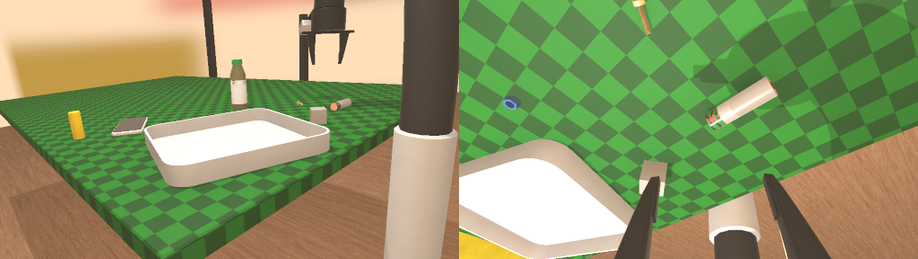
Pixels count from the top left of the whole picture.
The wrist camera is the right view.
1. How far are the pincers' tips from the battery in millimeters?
101
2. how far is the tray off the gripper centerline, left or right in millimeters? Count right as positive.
-257
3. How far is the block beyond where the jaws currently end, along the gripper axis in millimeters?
104
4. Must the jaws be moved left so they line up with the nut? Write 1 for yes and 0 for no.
1
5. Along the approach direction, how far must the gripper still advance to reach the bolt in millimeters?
107
